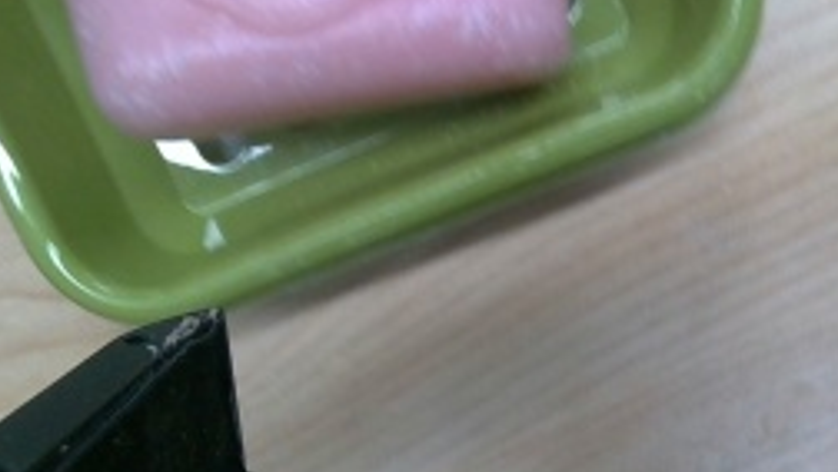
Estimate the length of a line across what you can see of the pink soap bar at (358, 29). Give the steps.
Physical size ≈ 7.3 cm
Edges: (78, 29), (566, 29)
Apparent size = 566 − 78 = 488 px
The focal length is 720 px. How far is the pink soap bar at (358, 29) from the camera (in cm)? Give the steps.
Distance from the camera = focal length × physical size ÷ apparent size = 720 × 7.3 ÷ 488 = 10.8 cm
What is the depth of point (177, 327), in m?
0.085
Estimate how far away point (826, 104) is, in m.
0.148
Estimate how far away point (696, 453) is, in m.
0.165
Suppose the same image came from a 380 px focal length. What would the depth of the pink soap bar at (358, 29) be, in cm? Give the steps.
Distance from the camera = focal length × physical size ÷ apparent size = 380 × 7.3 ÷ 488 = 5.7 cm
